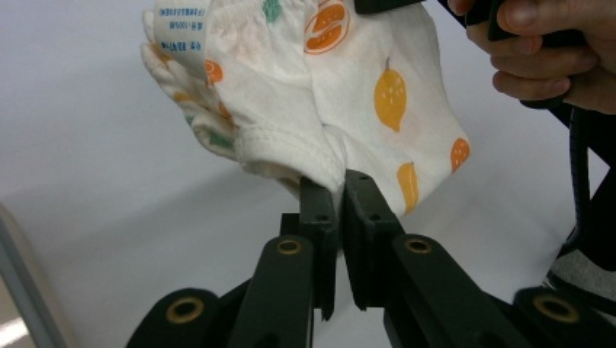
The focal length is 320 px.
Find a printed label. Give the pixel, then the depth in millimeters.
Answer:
[182,34], 94 millimeters

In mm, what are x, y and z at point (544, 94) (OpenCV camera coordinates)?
(146, -49, 194)

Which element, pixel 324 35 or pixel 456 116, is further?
pixel 456 116

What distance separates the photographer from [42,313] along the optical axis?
11.4cm

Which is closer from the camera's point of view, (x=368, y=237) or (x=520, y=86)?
(x=368, y=237)

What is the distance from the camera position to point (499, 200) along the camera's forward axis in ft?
1.175

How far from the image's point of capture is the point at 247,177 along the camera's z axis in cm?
26.6

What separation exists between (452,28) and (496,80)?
379 millimetres

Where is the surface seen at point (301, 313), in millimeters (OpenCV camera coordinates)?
(-1, 23, 52)

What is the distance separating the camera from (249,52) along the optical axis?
107 mm

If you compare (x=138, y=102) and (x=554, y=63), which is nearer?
(x=554, y=63)

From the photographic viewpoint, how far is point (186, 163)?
0.254 metres

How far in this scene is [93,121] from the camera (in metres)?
0.243

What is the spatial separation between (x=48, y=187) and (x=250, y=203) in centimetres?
13.7

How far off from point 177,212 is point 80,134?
9.5cm

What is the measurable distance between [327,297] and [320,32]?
120 millimetres

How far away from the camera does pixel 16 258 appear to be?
4.75 inches

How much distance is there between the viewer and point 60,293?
0.187 meters
